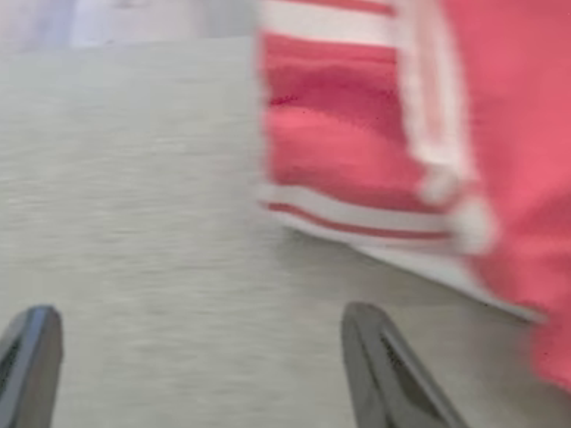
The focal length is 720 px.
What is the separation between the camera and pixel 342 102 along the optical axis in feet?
0.62

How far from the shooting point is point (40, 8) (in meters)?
1.42

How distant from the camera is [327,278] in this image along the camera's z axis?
0.19 m

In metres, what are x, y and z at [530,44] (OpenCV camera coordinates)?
(0.061, -0.043, 0.194)

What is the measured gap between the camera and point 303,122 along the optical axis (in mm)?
186

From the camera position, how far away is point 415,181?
7.24 inches

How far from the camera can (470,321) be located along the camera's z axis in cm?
18.2

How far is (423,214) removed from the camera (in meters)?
0.19

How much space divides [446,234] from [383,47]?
50mm

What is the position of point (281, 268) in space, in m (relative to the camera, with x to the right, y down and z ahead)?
(-0.001, 0.015, 0.194)

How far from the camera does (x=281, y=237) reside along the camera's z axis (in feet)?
0.67

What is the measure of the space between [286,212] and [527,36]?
0.08 m

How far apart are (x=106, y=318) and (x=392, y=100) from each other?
0.09m

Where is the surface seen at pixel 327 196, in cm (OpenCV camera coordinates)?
(1.0, -0.4, 18.9)

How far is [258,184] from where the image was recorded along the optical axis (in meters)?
0.23

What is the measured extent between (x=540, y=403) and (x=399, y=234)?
2.18 inches
